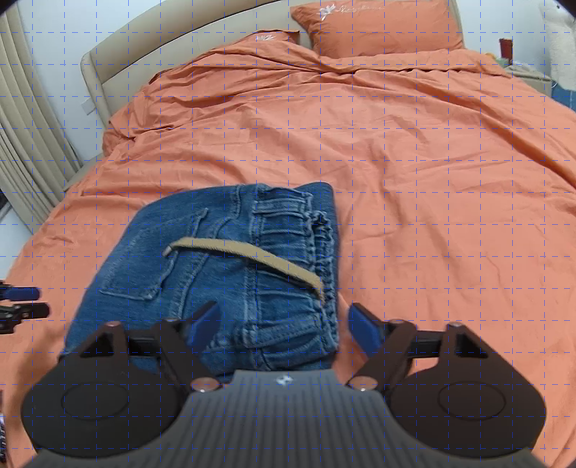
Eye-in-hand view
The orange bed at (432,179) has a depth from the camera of 0.288 m.
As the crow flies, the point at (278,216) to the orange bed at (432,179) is 0.195 m.
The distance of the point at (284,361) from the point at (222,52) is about 1.005 m.
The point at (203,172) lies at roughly 0.444 m from the camera.
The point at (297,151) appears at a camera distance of 0.412 m.
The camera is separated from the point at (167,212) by 0.336 m.
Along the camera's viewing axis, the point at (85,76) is 0.971 m out.
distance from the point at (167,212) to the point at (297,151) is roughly 0.219 m
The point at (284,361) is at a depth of 0.181 m.
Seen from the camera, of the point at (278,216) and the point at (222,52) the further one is the point at (222,52).
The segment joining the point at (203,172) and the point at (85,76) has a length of 1.383 m.
